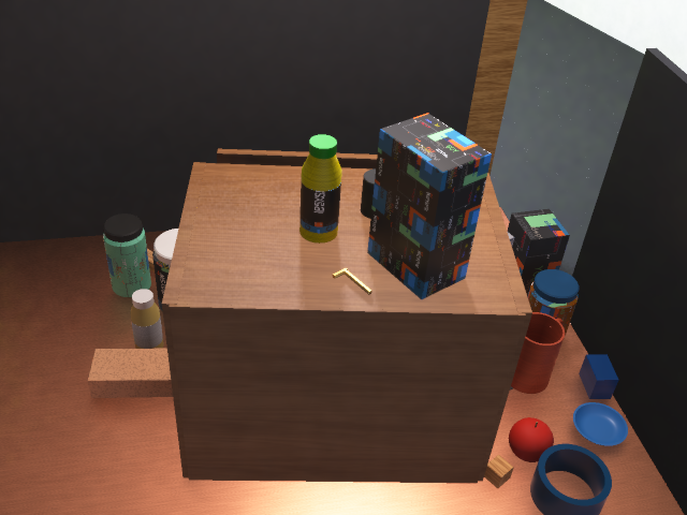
> Which of the box at pixel <426, 203> or the block at pixel <598, 377> is the shorter distance from the camera? Use a full sentence.
Between the block at pixel <598, 377> and the box at pixel <426, 203>, the nearer to the camera turns out to be the box.
> Let me check the distance from the block at pixel <598, 377> to the box at pixel <426, 203>. Report lengths in m. Use a full sentence.
The estimated distance from the box at pixel <426, 203> to the block at pixel <598, 377> is 0.513 meters.
> Which one is more distant from the lens: the surface at <405, 108> or the bottle at pixel <146, 321>? Use a full sentence.
Of the surface at <405, 108> and the bottle at pixel <146, 321>, the more distant from the viewpoint is the surface at <405, 108>.
> Find the distance between the surface at <615, 166> and the jar at pixel <127, 254>. Report lengths in m. Use a full sentence.
Going straight from the surface at <615, 166> to the jar at pixel <127, 254> covers 0.931 meters.
> How far off is the surface at <405, 108> from the bottle at pixel <146, 321>, in m? Use a full sentence.
Measured point to point, the bottle at pixel <146, 321> and the surface at <405, 108> are 0.783 meters apart.
